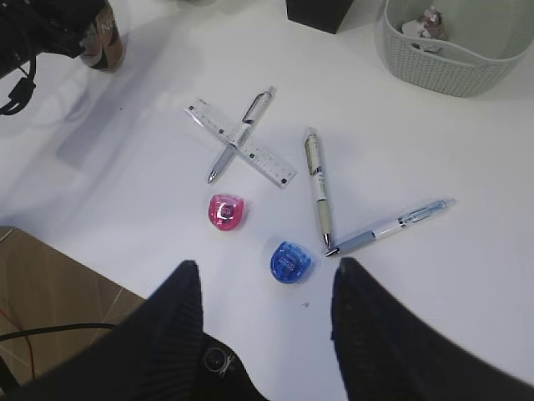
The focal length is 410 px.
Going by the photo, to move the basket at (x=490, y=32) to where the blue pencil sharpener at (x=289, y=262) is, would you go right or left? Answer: left
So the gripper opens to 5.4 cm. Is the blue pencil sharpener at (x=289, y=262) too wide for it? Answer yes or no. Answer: no
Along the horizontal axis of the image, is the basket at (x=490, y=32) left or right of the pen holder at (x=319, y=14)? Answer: right
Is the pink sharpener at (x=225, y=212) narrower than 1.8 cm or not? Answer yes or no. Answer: no
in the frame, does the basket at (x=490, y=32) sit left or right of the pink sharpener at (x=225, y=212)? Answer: right
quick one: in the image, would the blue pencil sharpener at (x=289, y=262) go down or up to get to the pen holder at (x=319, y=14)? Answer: up
